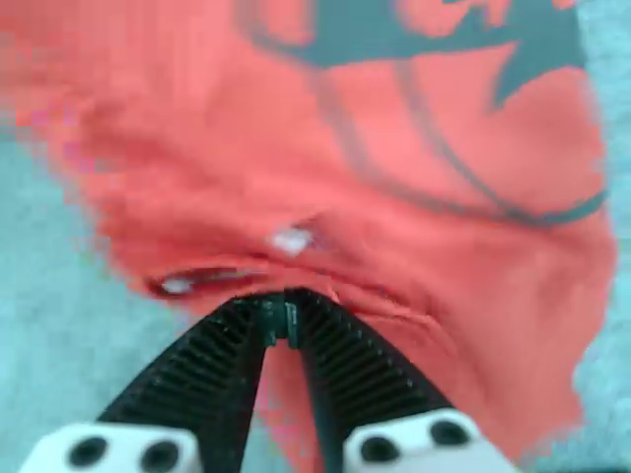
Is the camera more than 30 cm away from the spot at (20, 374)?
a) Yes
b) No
b)
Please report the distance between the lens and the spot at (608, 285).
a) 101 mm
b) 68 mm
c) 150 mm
c)
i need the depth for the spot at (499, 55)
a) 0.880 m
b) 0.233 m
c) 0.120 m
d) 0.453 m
c)
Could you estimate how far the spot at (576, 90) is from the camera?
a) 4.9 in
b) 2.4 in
a)
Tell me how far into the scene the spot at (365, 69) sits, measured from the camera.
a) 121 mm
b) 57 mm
a)
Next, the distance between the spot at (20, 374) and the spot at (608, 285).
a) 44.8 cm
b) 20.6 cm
b)
